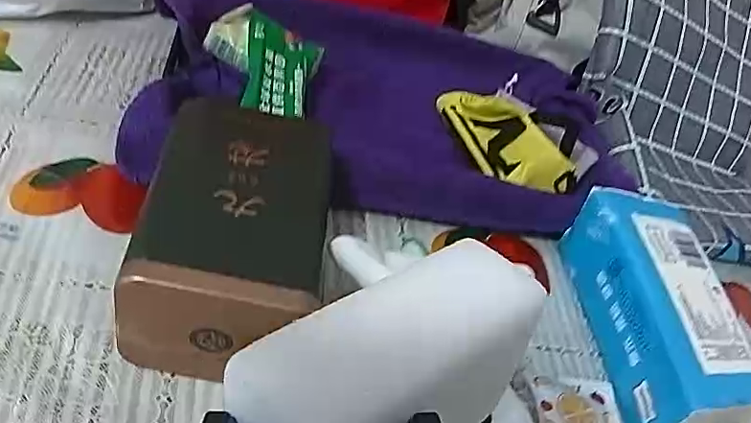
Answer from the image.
Q1. In a Cartesian frame with y pointing up over the image, would subtracting the y of the white foam block at (388,353) from the y of the green packet at (278,64) give a positive or negative number?
A1. positive

Q2. If you crop this photo from the top edge downward, is the white foam block at (388,353) the last of the two to be cut away, compared with the green packet at (278,64)?
A2. yes

Q3. Subtracting the camera distance of the white foam block at (388,353) from that of the green packet at (278,64), is the result negative or positive?
A3. positive

